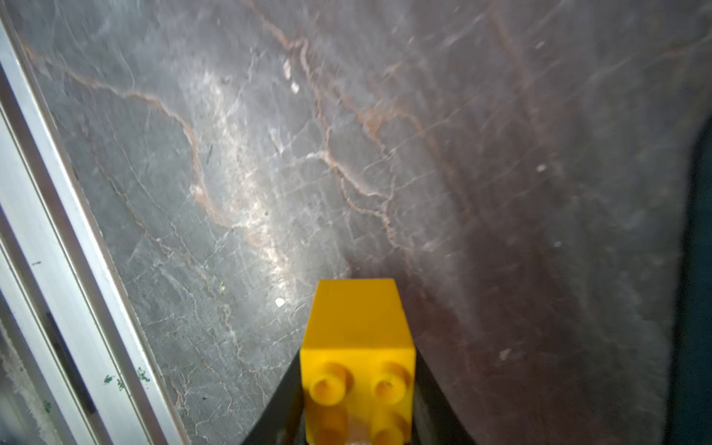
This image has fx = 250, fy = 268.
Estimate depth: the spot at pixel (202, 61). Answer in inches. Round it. 5
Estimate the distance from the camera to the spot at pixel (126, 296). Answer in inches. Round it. 5
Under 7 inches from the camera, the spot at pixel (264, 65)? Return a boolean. True
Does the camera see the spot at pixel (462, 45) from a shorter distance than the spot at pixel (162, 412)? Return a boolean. True
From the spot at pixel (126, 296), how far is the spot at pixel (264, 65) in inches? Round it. 5
